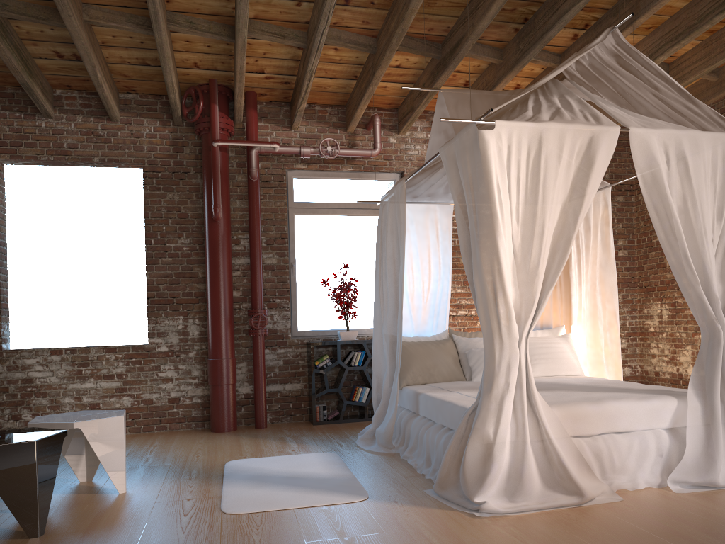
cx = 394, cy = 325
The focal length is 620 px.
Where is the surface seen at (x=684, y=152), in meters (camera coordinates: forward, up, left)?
(3.68, 1.02, -1.71)

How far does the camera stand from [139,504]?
3659 mm

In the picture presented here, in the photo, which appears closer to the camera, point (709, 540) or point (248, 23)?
point (709, 540)

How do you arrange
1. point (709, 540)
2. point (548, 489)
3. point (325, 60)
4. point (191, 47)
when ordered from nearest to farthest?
point (709, 540) < point (548, 489) < point (191, 47) < point (325, 60)

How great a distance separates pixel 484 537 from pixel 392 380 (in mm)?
2397

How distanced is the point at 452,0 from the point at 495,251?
8.38 feet

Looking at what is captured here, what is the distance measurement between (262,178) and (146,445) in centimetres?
289

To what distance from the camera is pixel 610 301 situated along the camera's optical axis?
5347mm

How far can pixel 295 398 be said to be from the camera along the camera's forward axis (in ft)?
21.7

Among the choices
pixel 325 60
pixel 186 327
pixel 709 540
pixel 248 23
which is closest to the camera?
pixel 709 540

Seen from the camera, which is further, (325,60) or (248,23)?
(325,60)

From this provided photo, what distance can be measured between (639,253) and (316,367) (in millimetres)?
4178

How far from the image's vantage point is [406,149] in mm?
6921

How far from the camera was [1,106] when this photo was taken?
590 cm

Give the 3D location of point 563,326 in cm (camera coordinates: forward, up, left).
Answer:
(598, -1, -162)

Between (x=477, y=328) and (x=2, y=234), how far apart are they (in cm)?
494

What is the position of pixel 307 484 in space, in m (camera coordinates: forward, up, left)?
(3.96, -1.00, 0.54)

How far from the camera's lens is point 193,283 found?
250 inches

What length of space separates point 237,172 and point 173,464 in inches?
124

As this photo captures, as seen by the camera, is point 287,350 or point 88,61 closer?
point 88,61

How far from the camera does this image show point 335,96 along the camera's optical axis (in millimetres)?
6484

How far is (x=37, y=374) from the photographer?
5972 millimetres

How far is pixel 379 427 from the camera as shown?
5.02m
